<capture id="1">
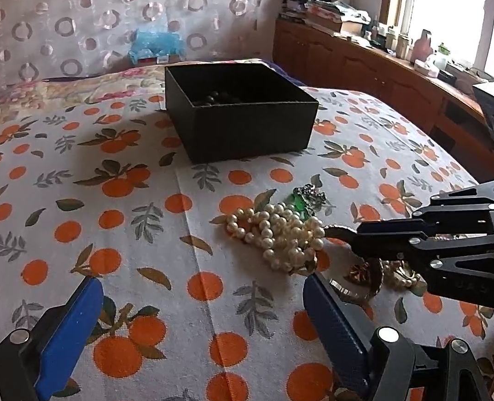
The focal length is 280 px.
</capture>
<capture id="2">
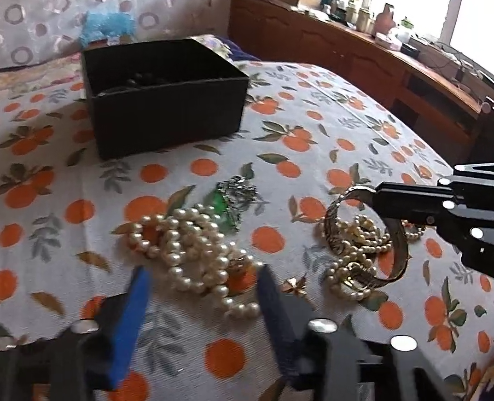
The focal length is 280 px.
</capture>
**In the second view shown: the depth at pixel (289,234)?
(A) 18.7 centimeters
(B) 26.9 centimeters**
(A) 18.7 centimeters

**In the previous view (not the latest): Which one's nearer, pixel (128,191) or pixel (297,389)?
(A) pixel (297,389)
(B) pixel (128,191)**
(A) pixel (297,389)

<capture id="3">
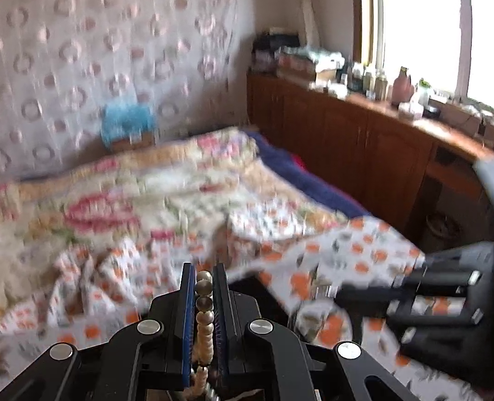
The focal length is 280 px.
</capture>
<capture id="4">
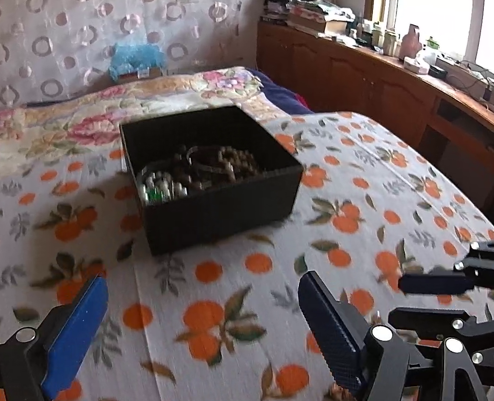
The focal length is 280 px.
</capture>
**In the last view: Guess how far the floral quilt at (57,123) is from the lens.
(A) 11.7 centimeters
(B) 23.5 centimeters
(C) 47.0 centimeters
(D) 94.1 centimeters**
(D) 94.1 centimeters

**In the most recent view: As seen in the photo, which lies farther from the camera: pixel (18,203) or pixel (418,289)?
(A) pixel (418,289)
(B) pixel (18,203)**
(B) pixel (18,203)

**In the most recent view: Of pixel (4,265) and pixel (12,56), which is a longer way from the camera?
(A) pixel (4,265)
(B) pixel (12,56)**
(B) pixel (12,56)

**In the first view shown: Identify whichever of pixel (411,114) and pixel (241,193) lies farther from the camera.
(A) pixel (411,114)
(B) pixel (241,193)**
(A) pixel (411,114)

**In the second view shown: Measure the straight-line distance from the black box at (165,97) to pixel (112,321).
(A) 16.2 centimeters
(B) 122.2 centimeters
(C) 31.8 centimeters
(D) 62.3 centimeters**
(A) 16.2 centimeters

